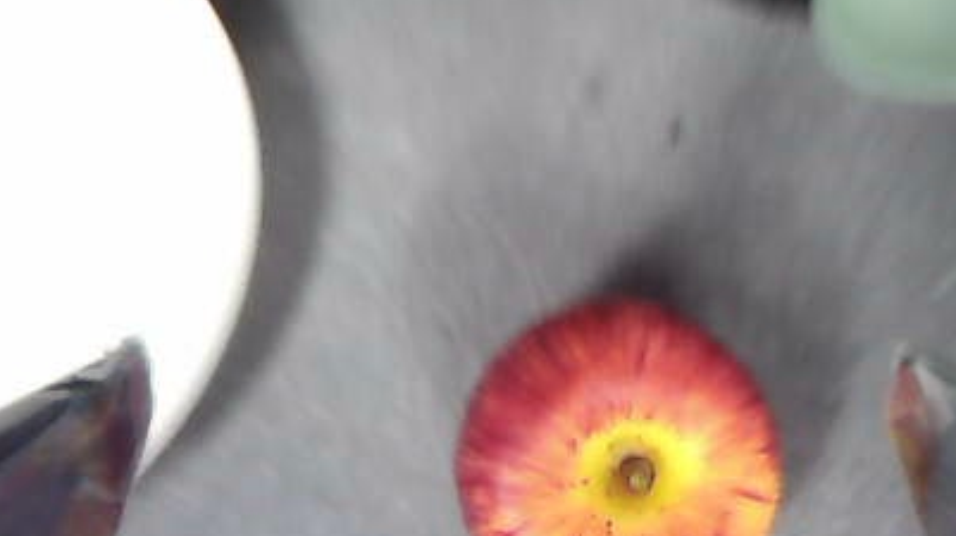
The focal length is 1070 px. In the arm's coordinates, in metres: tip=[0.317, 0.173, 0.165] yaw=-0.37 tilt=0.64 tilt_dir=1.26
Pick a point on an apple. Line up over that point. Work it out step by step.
Apple: pixel (621, 470)
Going straight down, the gripper lands at: (540, 409)
Gap right in the picture ≈ 0.016 m
Gap up in the picture ≈ -0.012 m
Picture right, in the arm's axes = (cos(yaw), sin(yaw)) = (cos(-0.37), sin(-0.37)) = (0.932, -0.362)
Picture up, in the arm's axes = (-sin(yaw), cos(yaw)) = (0.362, 0.932)
Move = gap right · picture right + gap up · picture up = 0.016 · (0.932, -0.362) + (-0.012) · (0.362, 0.932) = (0.011, -0.017) m
Target = tip + move = (0.317, 0.173) + (0.011, -0.017) = (0.328, 0.156) m
Length of the move = √(0.011² + (-0.017)²) = 0.02025 m
Lined up already (within 0.02 m)? 0.02025 ≥ 0.02, so no
